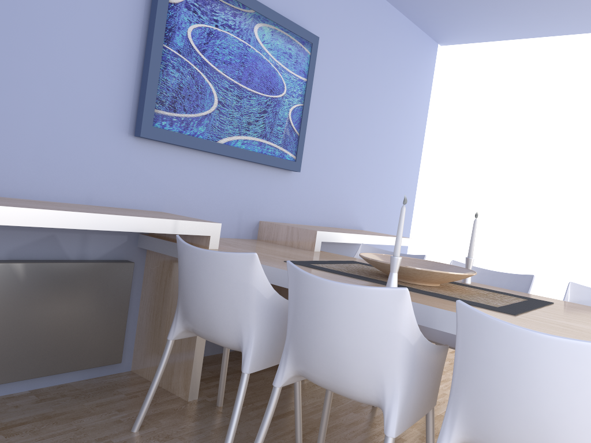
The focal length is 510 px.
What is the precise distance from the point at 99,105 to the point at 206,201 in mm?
806

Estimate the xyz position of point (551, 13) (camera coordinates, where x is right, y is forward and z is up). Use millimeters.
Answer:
(1959, 3917, 1592)

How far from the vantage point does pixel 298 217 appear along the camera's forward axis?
3582mm

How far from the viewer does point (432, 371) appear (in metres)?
1.61

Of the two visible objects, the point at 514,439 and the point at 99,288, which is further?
the point at 99,288

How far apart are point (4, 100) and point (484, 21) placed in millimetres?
3692

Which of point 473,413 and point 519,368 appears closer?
point 519,368

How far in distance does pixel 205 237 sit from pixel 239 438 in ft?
2.88

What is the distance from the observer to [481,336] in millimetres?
1251

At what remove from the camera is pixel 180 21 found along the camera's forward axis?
2.53 meters

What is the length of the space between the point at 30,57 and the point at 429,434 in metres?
2.09

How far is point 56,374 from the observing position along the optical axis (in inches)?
88.9

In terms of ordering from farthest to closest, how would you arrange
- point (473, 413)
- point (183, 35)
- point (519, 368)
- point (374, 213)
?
1. point (374, 213)
2. point (183, 35)
3. point (473, 413)
4. point (519, 368)

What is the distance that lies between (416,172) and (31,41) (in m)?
3.64

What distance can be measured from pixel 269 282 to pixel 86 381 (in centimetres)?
111

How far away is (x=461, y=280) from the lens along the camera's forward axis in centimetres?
253

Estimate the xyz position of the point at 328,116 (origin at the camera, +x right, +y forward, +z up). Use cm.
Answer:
(24, 370, 76)

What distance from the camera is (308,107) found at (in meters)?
3.40

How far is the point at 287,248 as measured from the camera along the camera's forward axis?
2963mm

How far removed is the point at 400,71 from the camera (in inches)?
175

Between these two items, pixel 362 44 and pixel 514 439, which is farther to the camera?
pixel 362 44

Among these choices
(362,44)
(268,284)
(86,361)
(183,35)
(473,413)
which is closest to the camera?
(473,413)

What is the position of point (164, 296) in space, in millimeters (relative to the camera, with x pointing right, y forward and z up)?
(-649, 2531, -372)
